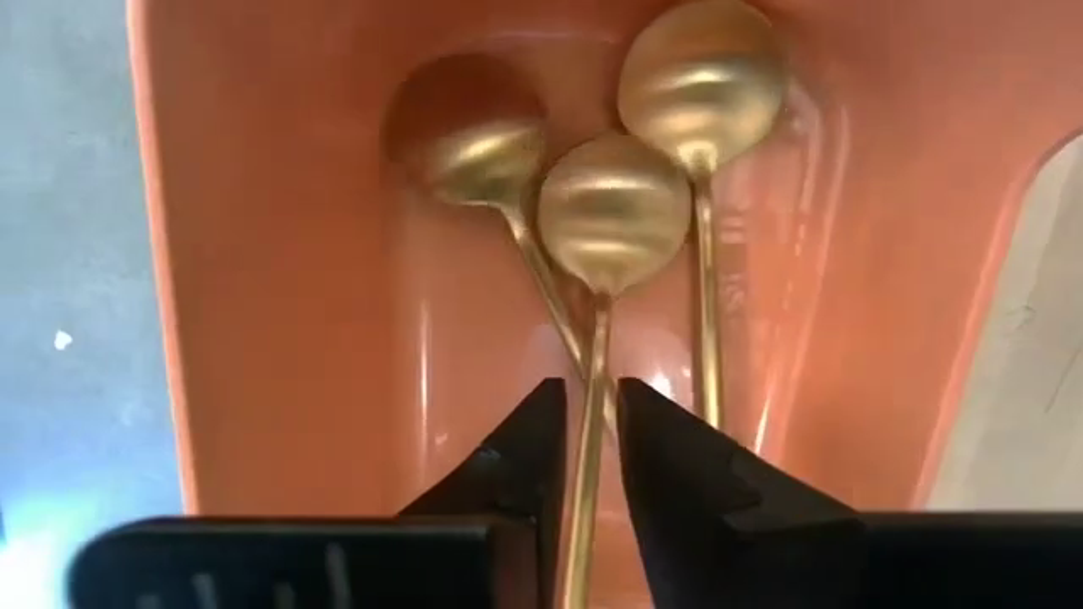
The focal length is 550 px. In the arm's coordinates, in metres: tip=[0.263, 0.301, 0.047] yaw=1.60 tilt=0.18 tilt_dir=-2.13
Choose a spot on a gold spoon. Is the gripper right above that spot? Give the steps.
Gold spoon: at (611, 213)
Spot straight below the gripper: (605, 341)
Error right in the image ≈ 0.001 m
Error up in the image ≈ 0.035 m
Image right, in the arm's axes = (cos(yaw), sin(yaw)) = (cos(1.60), sin(1.60)) = (-0.029, 1.000)
Image up, in the arm's axes = (-sin(yaw), cos(yaw)) = (-1.000, -0.029)
Move = error right × image right + error up × image up = 0.001 × (-0.029, 1.000) + 0.035 × (-1.000, -0.029) = (-0.035, 0.000) m
Target = tip + move = (0.263, 0.301) + (-0.035, 0.000) = (0.228, 0.301) m
Distance to move = √((-0.035)² + 0.000²) = 0.035 m
Lined up (within 0.02 m)? 0.035 ≥ 0.02, so no
